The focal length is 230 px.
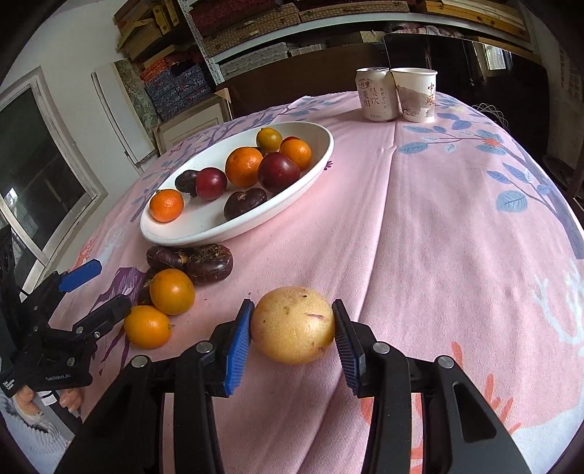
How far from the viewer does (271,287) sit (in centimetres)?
16.0

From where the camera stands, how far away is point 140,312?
14.3 cm

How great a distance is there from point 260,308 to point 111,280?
0.935 feet

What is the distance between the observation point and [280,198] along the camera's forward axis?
0.548ft

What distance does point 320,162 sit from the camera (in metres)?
0.185

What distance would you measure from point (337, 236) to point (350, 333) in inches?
3.80

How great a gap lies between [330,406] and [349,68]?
3.886 feet

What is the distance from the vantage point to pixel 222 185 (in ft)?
0.796

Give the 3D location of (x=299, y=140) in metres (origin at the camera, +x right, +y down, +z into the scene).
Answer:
(0.006, -0.118, 0.225)

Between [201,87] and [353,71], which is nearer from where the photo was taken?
[353,71]

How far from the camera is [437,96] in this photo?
31.7 cm

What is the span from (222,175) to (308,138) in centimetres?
12.3

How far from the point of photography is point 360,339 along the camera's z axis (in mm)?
82

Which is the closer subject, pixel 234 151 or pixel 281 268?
pixel 281 268

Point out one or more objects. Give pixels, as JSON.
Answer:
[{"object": "small red fruit", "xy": [288, 138]}]

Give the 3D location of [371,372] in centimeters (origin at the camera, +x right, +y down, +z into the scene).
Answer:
(2.7, 4.4, 6.7)

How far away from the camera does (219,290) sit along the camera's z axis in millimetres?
173

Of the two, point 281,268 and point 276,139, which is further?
point 276,139
